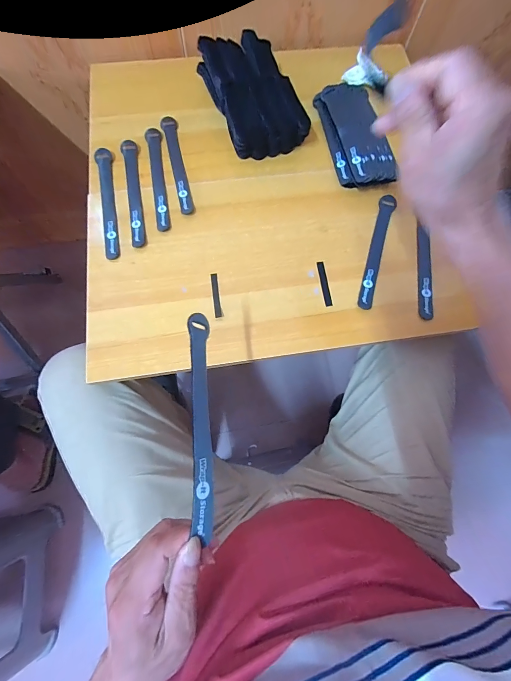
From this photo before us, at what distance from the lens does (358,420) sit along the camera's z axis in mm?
497

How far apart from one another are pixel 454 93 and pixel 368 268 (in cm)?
25.0

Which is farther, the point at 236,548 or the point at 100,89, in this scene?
the point at 100,89

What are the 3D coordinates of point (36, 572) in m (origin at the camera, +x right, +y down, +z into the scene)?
(-0.485, 0.514, 0.672)

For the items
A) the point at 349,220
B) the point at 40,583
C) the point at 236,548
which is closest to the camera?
the point at 236,548

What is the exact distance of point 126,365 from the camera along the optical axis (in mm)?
389

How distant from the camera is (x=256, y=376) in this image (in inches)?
34.10

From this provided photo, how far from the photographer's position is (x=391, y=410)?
1.494 feet

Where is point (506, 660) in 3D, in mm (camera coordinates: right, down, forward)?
(152, 194, 184)

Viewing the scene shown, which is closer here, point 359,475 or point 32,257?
point 359,475

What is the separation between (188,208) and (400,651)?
524 millimetres

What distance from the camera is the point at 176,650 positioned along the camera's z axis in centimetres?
21.5

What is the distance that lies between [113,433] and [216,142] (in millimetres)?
481

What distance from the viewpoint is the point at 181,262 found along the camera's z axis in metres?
0.44

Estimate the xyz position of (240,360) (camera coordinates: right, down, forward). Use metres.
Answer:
(-0.019, 0.026, 0.397)

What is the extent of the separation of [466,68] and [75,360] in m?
0.49

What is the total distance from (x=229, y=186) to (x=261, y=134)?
0.09m

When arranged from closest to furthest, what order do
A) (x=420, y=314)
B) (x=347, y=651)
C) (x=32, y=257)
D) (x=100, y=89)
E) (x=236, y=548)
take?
(x=347, y=651) < (x=236, y=548) < (x=420, y=314) < (x=100, y=89) < (x=32, y=257)

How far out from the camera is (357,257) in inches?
17.73

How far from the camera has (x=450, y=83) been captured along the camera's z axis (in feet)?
0.66

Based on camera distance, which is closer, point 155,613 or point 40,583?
point 155,613

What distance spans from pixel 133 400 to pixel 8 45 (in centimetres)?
67.5

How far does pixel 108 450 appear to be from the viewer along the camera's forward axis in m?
0.38
